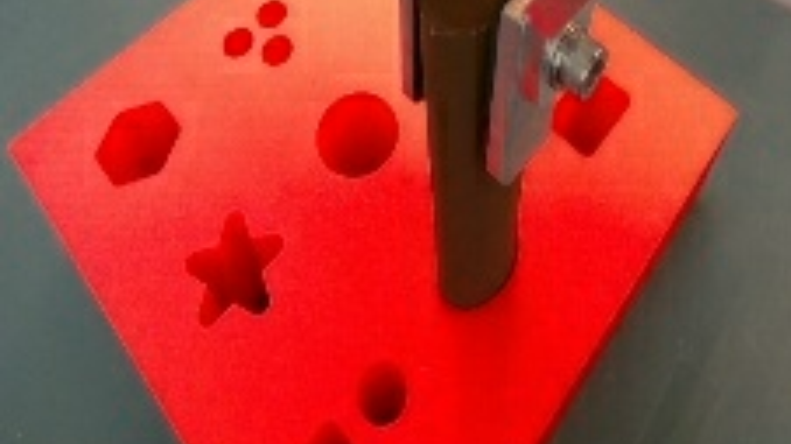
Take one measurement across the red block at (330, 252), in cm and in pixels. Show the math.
Physical size ≈ 23.5 cm
Edge pixels: (75, 92), (567, 401)
Apparent size = √((567 - 75)² + (401 - 92)²) = 581 px
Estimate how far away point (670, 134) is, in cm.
23.2
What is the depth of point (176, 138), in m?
0.252
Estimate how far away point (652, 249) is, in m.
0.210
